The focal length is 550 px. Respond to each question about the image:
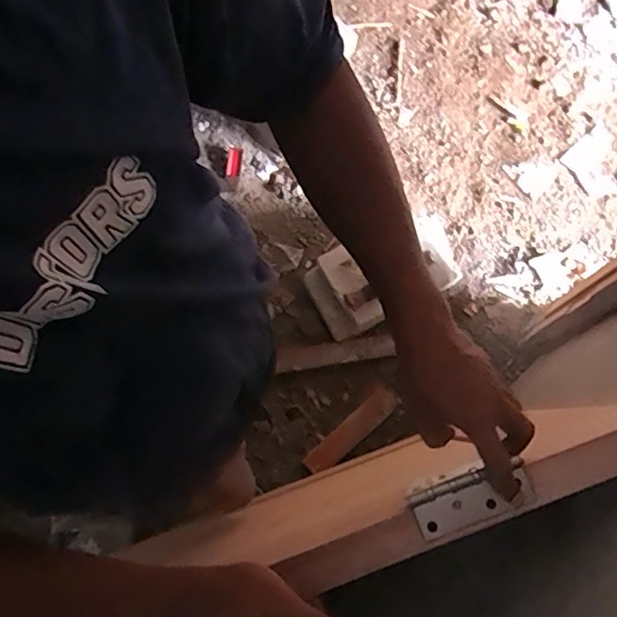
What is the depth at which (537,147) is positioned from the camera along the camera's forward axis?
1620mm

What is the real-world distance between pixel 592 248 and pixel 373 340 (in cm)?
70.0

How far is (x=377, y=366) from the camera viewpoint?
1387 mm

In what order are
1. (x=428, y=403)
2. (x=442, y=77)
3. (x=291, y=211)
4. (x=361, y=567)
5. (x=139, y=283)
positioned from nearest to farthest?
1. (x=361, y=567)
2. (x=139, y=283)
3. (x=428, y=403)
4. (x=291, y=211)
5. (x=442, y=77)

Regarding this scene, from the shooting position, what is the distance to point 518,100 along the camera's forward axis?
166.7cm

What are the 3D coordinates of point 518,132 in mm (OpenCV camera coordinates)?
(626, -526, 1631)

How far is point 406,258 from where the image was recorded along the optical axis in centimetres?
45.4

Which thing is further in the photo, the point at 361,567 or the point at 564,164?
the point at 564,164

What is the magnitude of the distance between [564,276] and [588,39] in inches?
33.09

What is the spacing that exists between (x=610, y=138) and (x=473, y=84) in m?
0.44

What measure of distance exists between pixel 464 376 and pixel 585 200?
1.35 metres

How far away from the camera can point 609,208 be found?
5.143 ft

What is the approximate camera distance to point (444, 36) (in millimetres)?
1723

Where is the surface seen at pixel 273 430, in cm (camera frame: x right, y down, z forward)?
(-8.6, 30.2, 135.5)

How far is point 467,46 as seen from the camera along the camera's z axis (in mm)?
1726

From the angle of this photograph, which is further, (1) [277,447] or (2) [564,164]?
(2) [564,164]

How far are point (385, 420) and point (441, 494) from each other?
894 millimetres

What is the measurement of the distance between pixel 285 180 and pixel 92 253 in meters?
1.31

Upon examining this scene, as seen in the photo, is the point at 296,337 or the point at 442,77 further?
the point at 442,77

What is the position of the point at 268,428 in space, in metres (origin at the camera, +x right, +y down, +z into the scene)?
(-0.100, 0.298, 1.359)

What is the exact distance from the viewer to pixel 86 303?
0.26 metres

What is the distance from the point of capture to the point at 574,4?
1.76m

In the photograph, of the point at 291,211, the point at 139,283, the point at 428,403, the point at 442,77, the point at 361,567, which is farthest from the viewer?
the point at 442,77
